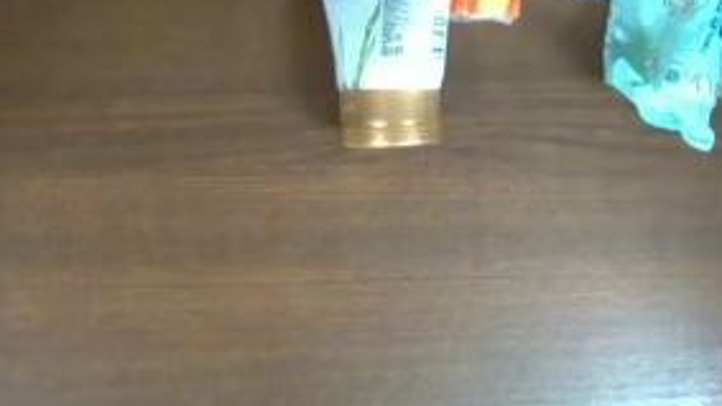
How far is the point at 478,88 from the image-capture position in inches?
17.07

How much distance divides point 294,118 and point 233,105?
0.103 feet

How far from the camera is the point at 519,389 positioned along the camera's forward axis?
0.455 metres

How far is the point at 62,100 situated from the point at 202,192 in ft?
0.266

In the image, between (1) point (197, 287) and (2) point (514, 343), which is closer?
(1) point (197, 287)

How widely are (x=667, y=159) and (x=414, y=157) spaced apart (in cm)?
14.3

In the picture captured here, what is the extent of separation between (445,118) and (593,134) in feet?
0.272

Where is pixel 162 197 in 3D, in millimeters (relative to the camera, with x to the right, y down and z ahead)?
(-99, -3, 411)

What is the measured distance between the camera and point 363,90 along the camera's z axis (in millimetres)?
382

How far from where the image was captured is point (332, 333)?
1.422 feet

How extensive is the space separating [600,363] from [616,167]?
0.108 meters

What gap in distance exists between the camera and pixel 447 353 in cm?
44.6

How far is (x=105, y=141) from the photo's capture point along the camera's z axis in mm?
404

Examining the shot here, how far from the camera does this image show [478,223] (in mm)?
441

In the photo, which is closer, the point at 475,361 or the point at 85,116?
the point at 85,116

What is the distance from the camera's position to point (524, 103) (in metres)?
0.439

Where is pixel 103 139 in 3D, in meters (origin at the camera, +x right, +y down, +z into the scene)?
(-0.126, -0.032, 0.403)

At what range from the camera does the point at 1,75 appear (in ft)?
1.285

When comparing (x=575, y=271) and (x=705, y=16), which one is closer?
(x=705, y=16)

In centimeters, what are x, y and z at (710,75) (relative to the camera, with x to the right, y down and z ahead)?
(17.5, -6.4, 41.2)

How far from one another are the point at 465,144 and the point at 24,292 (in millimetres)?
233
